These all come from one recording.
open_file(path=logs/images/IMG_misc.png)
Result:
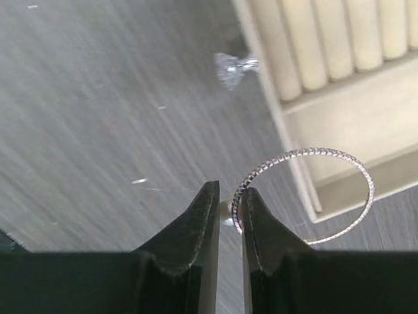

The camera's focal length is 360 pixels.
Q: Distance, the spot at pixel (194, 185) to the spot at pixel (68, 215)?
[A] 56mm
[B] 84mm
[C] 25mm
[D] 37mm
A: B
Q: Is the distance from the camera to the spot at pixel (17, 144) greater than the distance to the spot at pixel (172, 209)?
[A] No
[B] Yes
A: A
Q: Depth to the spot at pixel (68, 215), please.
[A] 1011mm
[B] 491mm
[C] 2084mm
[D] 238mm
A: D
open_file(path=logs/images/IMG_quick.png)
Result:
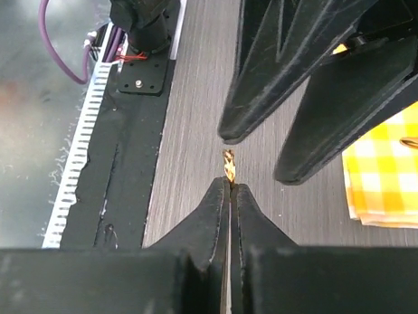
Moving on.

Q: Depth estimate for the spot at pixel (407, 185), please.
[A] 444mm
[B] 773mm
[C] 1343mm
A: A
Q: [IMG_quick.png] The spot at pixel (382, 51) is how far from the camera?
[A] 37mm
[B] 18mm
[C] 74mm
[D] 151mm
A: D
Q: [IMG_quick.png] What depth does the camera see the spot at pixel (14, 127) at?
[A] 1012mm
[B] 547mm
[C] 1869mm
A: B
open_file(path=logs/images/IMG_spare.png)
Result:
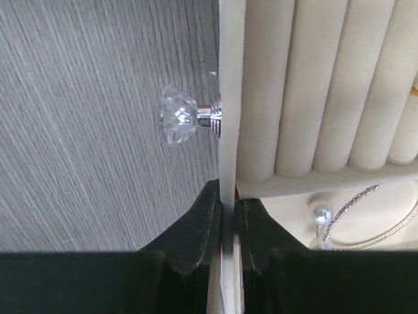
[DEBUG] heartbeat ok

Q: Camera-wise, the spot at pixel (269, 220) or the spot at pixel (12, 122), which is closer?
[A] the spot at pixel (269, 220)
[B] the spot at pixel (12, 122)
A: A
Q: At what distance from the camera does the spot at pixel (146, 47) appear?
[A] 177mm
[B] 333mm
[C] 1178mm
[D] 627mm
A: A
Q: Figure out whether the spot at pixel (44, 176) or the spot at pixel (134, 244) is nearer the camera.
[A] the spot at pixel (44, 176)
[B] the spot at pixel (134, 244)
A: A
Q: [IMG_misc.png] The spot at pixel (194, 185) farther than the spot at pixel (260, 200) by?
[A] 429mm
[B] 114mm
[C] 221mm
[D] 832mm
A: B
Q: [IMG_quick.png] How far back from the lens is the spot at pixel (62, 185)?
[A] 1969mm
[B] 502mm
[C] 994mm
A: B
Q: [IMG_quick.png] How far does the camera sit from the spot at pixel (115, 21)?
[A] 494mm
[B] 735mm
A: A
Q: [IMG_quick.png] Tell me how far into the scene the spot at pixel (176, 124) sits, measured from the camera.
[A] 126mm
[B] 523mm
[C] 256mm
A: B
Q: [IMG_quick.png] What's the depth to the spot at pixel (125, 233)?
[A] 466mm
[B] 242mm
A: A
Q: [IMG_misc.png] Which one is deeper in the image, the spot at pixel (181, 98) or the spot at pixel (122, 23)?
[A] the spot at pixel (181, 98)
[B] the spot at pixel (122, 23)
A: A
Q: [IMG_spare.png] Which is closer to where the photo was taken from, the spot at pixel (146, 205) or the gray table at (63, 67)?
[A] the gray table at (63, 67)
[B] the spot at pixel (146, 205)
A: A
